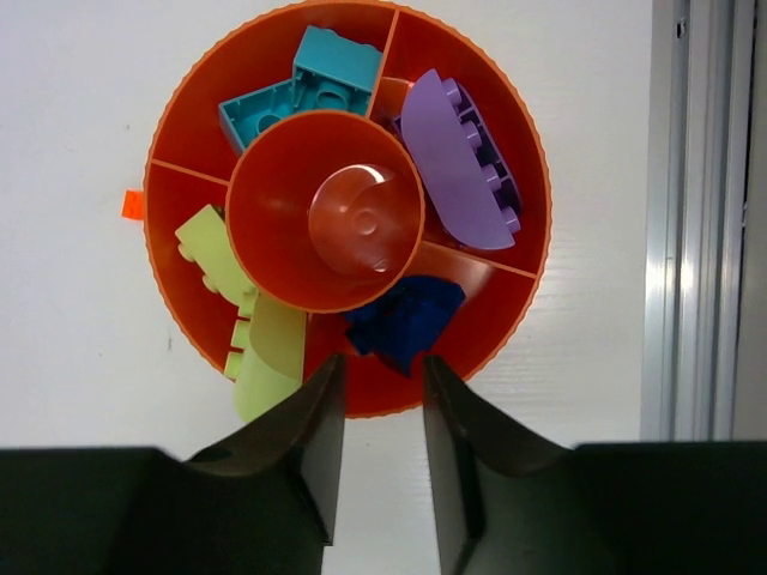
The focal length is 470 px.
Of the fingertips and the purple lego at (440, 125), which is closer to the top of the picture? The purple lego at (440, 125).
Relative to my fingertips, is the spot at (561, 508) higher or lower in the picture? Lower.
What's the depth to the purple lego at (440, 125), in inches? Around 6.0 in.
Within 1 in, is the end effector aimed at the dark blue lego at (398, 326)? No.
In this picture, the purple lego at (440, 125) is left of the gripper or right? Right.
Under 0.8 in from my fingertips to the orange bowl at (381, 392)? No.
